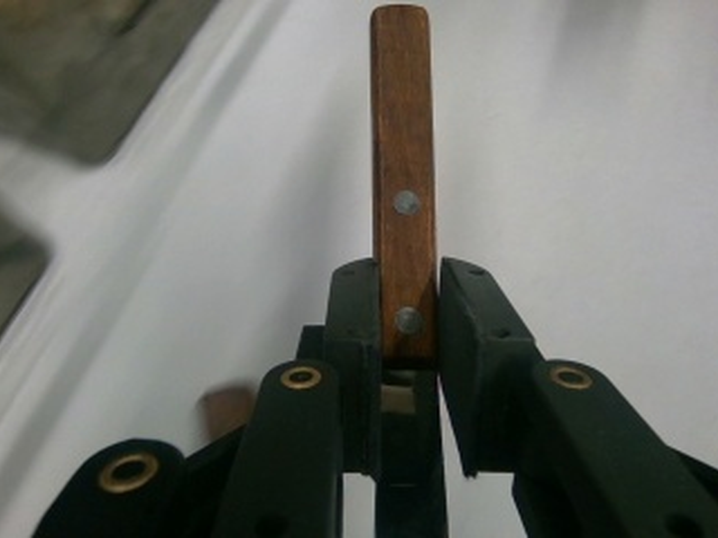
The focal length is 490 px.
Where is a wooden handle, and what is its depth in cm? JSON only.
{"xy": [400, 93], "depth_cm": 10.6}
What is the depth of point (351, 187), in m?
0.186
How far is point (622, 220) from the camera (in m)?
0.186
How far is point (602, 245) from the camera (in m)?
0.181
